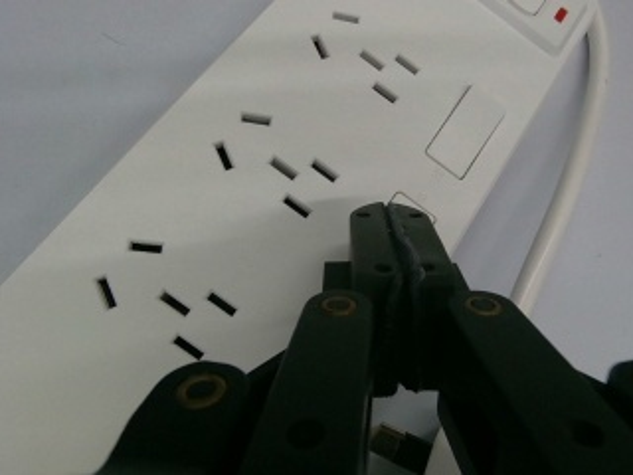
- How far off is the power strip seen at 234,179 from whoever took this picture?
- 4.6 in
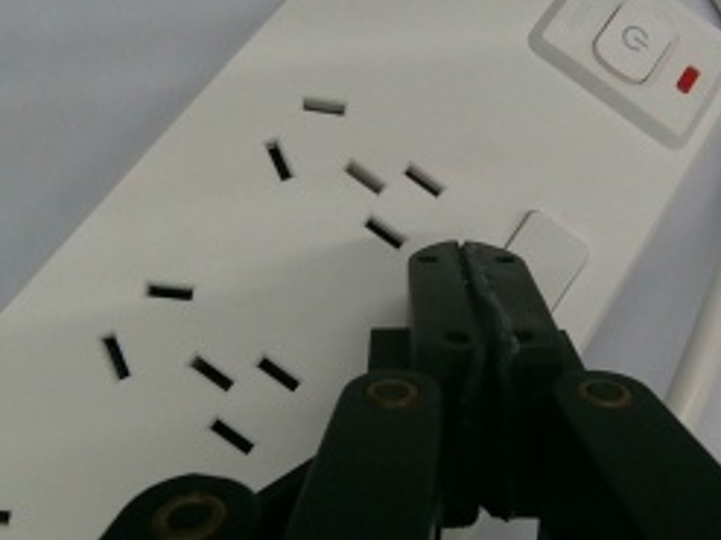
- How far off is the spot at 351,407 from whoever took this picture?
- 2.8 in
